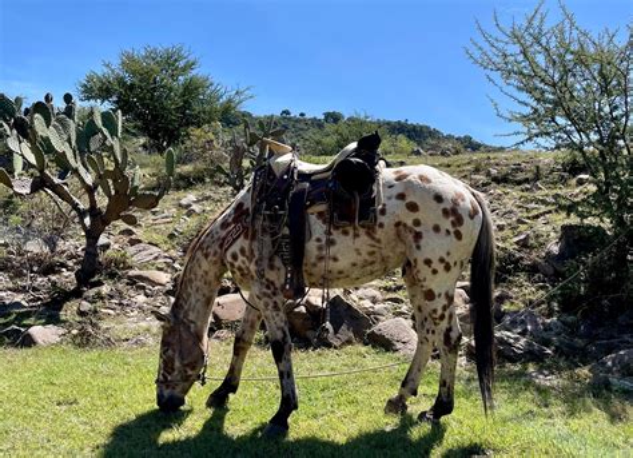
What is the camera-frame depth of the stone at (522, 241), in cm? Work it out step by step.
Edges: (512, 240), (530, 240)
Physical span parallel to the image plane ≈ 28.9 cm
Span in the image = 530 - 512 = 18 px
Focal length ≈ 620 px
Distance from the camera = focal length × physical span / span in the image = 620 × 28.9 / 18 = 995.4 cm
